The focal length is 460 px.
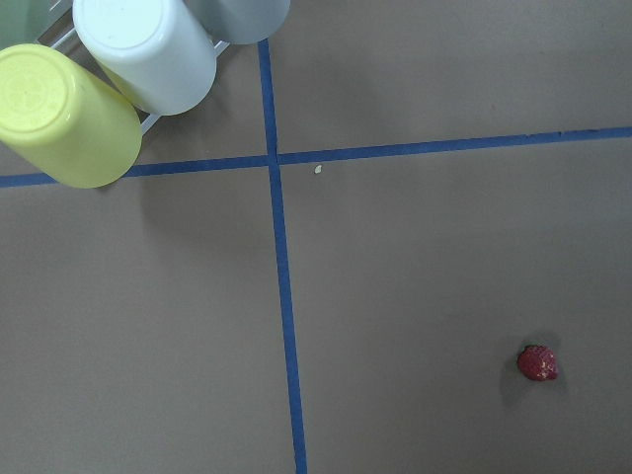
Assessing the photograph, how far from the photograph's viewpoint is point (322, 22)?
1.377 ft

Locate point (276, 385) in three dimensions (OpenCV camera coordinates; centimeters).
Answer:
(-3.5, 12.6, 39.5)

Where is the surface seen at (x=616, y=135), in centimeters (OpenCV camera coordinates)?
(28.0, -9.7, 42.7)

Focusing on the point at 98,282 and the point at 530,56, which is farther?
the point at 530,56

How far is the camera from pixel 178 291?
39.6cm

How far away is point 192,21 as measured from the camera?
282 millimetres

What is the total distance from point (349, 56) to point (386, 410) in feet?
1.040

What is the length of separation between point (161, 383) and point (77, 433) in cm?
8.0

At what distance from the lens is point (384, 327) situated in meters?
0.404

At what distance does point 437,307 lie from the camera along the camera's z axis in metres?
0.407

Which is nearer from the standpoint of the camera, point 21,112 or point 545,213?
point 21,112

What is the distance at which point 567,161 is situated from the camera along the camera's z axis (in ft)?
1.388

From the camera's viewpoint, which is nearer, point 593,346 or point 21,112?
point 21,112

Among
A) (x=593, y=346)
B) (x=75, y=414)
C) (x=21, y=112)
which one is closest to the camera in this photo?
(x=21, y=112)

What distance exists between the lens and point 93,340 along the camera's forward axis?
0.390 meters

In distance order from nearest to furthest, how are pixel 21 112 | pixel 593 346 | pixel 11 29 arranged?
pixel 21 112 → pixel 11 29 → pixel 593 346

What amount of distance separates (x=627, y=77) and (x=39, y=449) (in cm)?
62.3

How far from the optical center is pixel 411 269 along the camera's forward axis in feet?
1.340

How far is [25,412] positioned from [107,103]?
277mm

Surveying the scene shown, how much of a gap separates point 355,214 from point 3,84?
26.8 centimetres

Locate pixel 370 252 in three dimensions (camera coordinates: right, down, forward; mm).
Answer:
(48, 11, 408)

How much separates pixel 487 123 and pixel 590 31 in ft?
0.453

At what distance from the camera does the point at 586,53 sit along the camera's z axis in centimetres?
43.1
